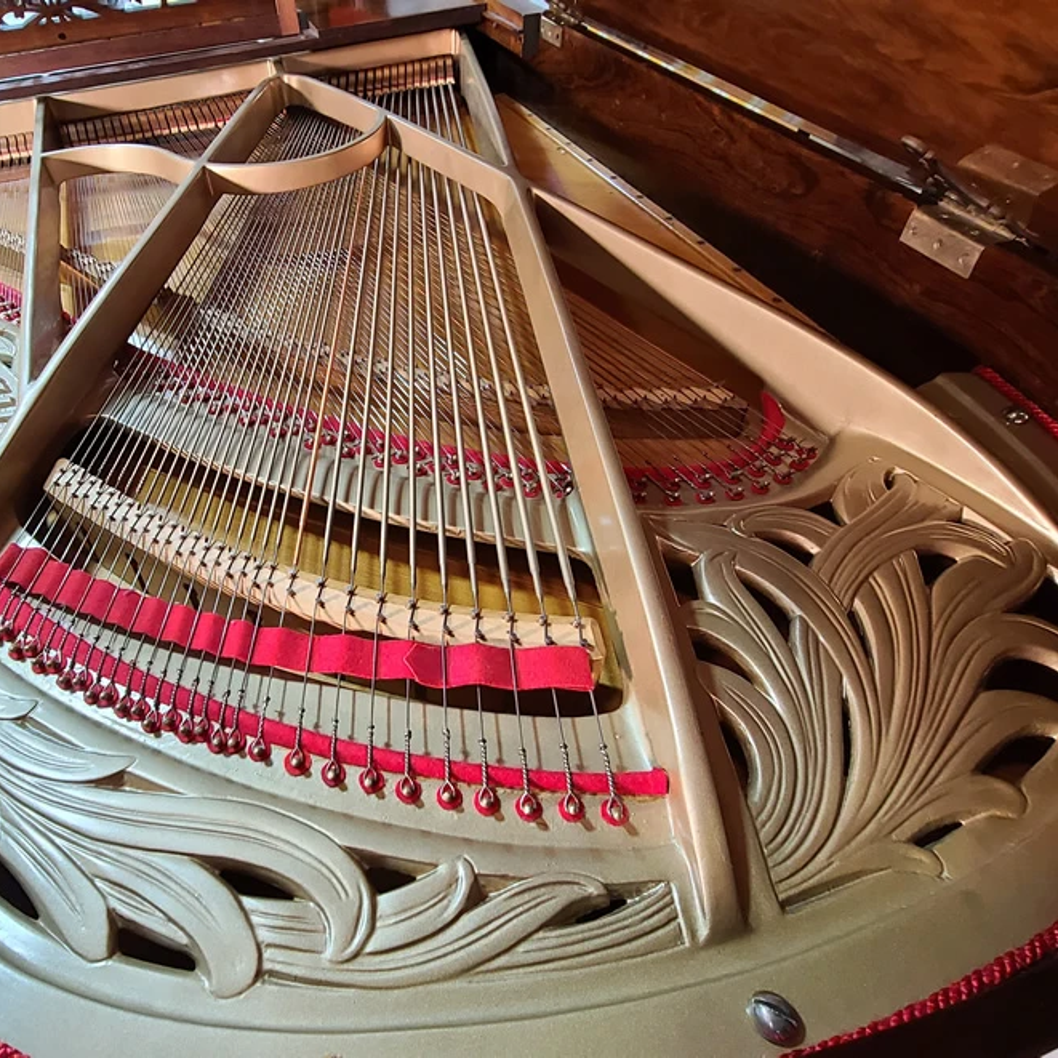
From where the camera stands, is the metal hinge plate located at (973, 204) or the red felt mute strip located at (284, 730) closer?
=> The red felt mute strip.
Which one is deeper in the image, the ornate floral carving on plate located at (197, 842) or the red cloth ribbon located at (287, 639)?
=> The red cloth ribbon.
